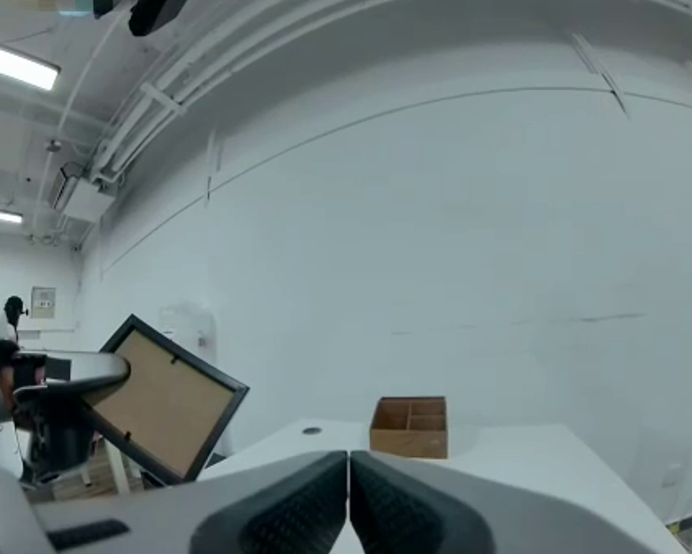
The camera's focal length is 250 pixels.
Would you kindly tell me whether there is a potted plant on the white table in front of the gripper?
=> No, there is no potted plant on that table.
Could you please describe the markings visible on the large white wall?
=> The wall has a long thin dark line running across its upper part, along with a few scuff marks.
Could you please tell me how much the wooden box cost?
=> I'm sorry, but I can't tell the price of the box from this photo.
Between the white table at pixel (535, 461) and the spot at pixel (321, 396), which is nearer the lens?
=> white table at pixel (535, 461)
